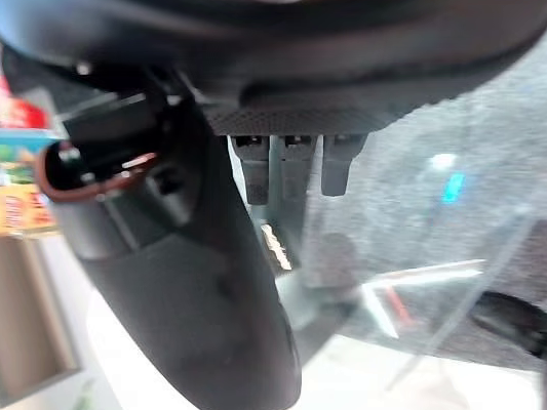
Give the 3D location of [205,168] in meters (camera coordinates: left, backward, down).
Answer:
(0.016, -0.071, -0.008)

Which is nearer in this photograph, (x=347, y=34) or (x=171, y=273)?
(x=347, y=34)

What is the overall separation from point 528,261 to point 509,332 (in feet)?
0.393

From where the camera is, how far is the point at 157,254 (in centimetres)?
7.1

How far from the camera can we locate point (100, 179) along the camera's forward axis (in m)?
0.065

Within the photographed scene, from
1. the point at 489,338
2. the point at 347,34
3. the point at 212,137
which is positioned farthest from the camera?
the point at 489,338

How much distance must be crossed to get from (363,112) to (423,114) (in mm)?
548

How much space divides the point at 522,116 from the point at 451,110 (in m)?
0.097

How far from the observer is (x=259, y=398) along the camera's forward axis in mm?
105

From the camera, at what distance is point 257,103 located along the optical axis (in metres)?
0.066

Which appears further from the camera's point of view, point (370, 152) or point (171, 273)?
point (370, 152)

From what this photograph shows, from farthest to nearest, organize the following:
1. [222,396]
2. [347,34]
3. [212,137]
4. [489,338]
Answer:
[489,338] > [222,396] > [212,137] > [347,34]

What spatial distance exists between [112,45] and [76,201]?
0.097ft

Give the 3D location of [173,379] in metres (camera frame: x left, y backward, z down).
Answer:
(0.031, -0.093, 0.054)

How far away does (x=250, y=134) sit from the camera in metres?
0.089

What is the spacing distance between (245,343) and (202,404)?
0.091 ft

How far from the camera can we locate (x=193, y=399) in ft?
0.322

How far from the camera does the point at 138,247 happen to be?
0.226ft

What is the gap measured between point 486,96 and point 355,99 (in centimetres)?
56.5

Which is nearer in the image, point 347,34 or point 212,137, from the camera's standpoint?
point 347,34

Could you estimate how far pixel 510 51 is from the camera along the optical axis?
0.181 ft

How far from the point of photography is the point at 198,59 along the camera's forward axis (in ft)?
0.178

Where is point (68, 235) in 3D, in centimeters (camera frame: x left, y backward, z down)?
(4.4, -6.5, 0.6)
